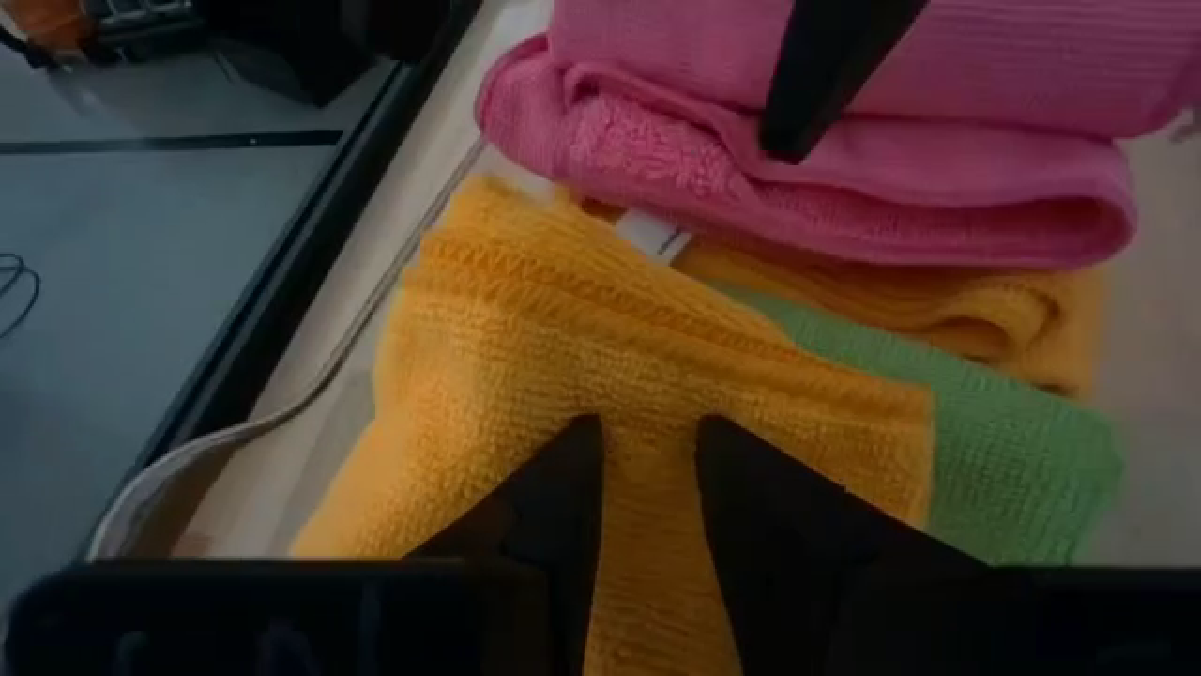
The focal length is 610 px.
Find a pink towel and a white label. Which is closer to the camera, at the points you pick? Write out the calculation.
Pink towel: pixel (911, 194), depth ≈ 13.4 cm
White label: pixel (657, 237), depth ≈ 17.0 cm
Depths: 13.4 < 17.0
Closer to the camera: pink towel
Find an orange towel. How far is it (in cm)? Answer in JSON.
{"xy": [548, 329], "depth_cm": 10.5}
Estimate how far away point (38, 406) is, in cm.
153.2
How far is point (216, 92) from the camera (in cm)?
221.9
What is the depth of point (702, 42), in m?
0.146
